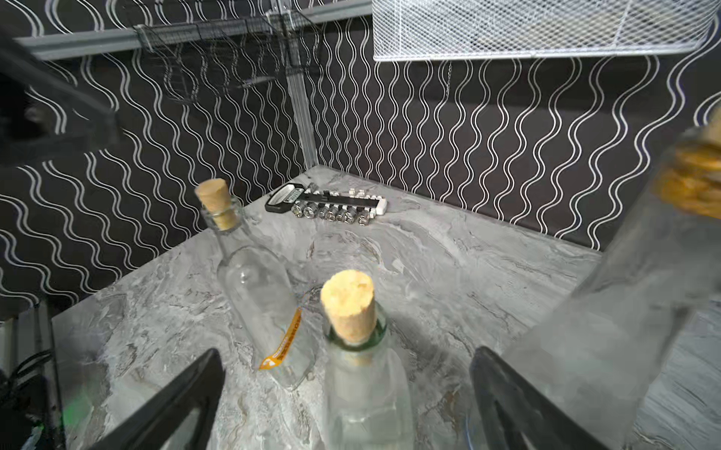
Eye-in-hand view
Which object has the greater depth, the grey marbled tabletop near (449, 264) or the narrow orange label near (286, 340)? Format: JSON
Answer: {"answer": "grey marbled tabletop"}
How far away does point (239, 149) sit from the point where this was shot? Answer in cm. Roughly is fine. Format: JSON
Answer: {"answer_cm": 73}
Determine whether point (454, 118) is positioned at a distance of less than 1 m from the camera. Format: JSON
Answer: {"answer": true}
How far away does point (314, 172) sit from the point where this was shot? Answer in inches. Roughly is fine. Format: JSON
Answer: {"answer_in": 33}
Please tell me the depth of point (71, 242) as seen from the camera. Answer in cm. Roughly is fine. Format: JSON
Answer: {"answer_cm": 51}
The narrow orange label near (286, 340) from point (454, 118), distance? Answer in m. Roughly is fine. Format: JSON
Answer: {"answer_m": 0.53}
